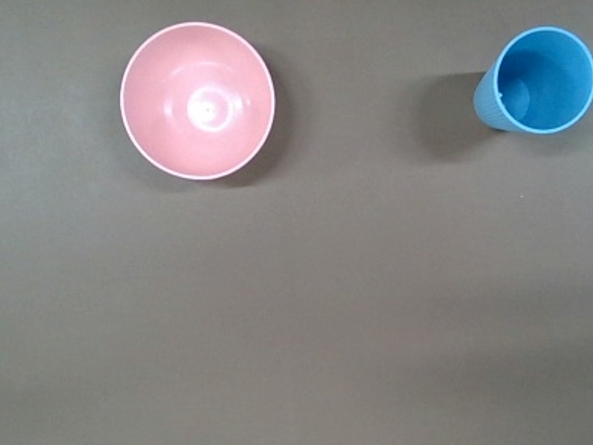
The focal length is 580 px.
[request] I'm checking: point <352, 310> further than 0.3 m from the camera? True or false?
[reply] True.
